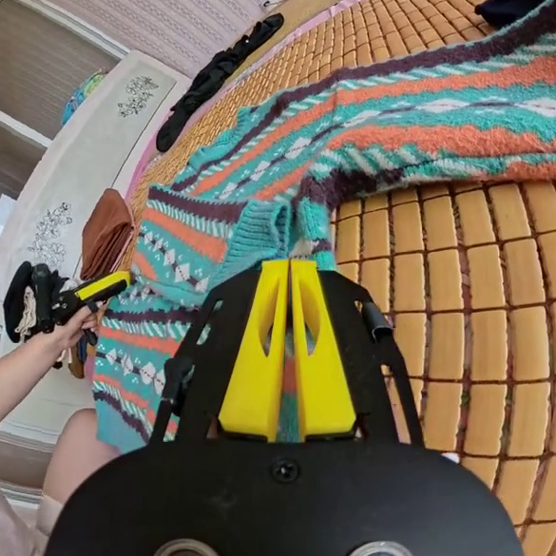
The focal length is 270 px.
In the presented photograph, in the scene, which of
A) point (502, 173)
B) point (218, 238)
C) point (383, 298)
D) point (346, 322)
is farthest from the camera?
point (218, 238)

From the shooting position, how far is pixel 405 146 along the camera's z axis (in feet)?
0.54

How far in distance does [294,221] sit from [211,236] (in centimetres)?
13.9

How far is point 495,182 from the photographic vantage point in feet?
0.48

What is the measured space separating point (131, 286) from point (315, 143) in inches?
18.14

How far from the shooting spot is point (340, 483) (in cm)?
4.4

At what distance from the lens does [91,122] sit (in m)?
1.25

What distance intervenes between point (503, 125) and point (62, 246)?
1654mm

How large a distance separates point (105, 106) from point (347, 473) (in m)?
2.04

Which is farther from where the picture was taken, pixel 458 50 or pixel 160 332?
pixel 160 332

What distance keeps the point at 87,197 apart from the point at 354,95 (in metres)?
1.55

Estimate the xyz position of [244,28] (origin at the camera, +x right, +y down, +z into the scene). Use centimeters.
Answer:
(-24.2, -165.0, 129.8)

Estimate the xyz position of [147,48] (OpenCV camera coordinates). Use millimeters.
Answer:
(-1034, -1737, 1446)

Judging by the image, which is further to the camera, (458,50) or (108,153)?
(108,153)

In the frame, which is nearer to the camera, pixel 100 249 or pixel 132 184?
pixel 100 249

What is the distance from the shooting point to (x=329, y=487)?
43 millimetres

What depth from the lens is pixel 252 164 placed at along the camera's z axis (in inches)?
14.99

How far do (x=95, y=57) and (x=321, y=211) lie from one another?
250.2cm

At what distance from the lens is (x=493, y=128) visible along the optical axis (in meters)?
0.12

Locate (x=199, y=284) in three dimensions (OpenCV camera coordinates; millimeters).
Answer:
(-95, 9, 315)

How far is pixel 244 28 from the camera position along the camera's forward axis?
129.6cm

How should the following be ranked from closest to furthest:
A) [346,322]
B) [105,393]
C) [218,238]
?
[346,322] → [218,238] → [105,393]

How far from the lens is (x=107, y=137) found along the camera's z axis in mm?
1322
